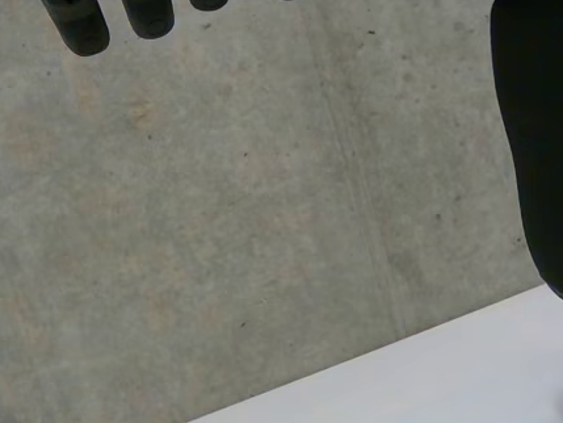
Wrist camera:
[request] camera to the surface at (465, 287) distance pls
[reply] 0.743 m
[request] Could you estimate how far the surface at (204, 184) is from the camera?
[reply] 0.678 m
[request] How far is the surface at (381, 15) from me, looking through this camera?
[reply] 0.686 m
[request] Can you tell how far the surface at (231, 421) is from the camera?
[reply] 0.666 m
